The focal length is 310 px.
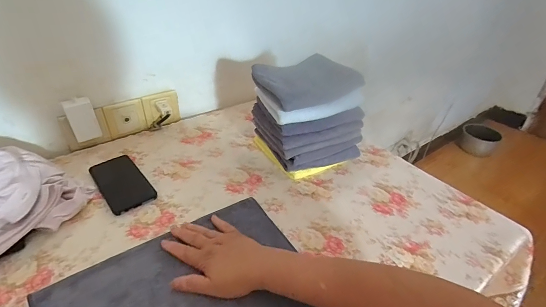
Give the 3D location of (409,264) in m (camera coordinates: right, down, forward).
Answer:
(0.211, 0.171, 0.480)

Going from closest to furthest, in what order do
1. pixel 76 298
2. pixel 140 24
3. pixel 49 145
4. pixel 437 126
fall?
1. pixel 76 298
2. pixel 49 145
3. pixel 140 24
4. pixel 437 126

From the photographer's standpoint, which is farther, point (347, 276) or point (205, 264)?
point (205, 264)

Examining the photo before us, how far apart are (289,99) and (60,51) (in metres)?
0.47

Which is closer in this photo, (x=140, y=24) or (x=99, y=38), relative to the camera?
(x=99, y=38)

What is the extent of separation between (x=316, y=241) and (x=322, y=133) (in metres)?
0.21

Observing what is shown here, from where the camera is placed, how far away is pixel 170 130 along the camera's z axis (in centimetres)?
76.8

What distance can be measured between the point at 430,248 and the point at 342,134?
257mm

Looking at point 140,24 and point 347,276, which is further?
point 140,24

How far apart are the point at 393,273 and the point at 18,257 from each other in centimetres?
52.1

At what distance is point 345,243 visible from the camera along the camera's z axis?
50.2cm

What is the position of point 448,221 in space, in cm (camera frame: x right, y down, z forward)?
(31.3, 12.1, 55.3)

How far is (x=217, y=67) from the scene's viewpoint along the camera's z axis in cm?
82.8

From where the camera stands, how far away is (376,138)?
5.414 ft

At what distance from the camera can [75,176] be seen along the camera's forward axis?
23.66 inches

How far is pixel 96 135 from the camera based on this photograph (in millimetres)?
677

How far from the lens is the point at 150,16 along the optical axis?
2.550ft

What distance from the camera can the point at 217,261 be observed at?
414 millimetres

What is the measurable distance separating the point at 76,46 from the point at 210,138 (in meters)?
0.33

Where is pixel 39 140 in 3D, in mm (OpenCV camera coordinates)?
(-482, -27, 643)

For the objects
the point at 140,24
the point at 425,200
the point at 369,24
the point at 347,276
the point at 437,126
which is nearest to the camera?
the point at 347,276

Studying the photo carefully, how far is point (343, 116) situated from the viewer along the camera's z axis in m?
0.61

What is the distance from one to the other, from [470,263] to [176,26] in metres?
0.81
